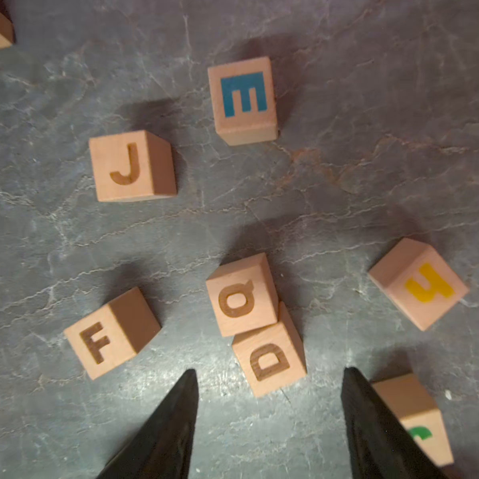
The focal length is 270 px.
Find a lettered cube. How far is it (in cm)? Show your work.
Location: (111, 335)
Edge pixels: (99, 309), (130, 358)
Size in the image = sqrt((130 - 99)^2 + (358 - 309)^2) = 58 px
Real size ≈ 2.9 cm
Depth = focal length * real size / size in the image = 270 * 2.9 / 58 = 13.5 cm
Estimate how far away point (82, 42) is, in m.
0.154
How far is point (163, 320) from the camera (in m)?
0.169
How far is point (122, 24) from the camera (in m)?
0.152
